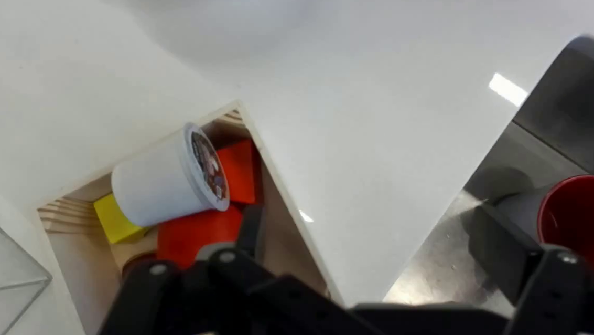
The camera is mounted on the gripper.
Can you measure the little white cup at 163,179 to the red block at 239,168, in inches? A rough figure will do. Estimated: 2 in.
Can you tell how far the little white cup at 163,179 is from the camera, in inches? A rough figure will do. Close to 7 in.
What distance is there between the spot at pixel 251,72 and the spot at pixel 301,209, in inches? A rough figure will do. Roughly 4 in in a straight line.
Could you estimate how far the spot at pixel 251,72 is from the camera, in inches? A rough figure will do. Looks like 11 in.
